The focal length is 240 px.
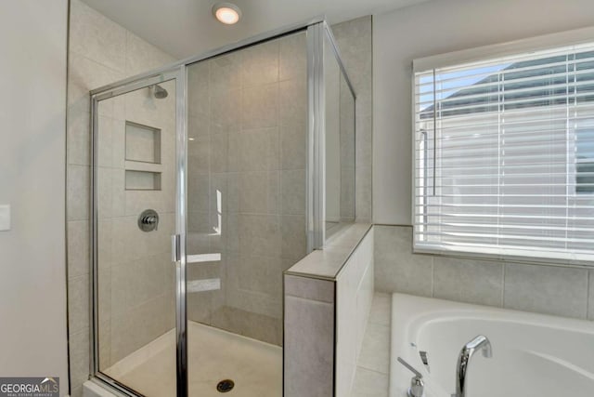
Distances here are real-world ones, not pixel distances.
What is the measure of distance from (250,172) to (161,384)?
4.22 ft

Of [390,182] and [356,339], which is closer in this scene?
[356,339]

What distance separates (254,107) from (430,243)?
1.35m

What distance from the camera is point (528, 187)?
1143 mm

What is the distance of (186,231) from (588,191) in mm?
1919

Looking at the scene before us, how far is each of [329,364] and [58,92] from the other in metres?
1.76

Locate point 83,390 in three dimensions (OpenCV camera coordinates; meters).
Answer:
(-1.18, 1.05, 1.30)

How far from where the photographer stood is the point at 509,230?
1.18 m

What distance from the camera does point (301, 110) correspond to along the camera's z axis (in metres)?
1.22

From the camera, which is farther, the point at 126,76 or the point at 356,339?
the point at 126,76

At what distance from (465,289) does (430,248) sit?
279mm

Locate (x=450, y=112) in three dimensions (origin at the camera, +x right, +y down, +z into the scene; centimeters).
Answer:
(83, -46, 128)

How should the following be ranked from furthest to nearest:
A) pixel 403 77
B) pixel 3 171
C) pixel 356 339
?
pixel 403 77, pixel 3 171, pixel 356 339

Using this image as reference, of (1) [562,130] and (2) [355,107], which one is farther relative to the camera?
(2) [355,107]

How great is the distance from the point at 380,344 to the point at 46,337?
1.61 metres

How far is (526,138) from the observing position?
1.14 meters

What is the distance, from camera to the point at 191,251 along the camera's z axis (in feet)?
4.42

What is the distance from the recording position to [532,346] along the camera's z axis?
1052 millimetres

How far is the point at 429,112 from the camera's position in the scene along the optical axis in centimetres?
132

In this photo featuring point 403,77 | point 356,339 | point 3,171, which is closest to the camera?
point 356,339

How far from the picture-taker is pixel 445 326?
1131mm

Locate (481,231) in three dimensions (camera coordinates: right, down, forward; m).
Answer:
(0.95, 0.17, 1.22)

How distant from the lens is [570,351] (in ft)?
3.30
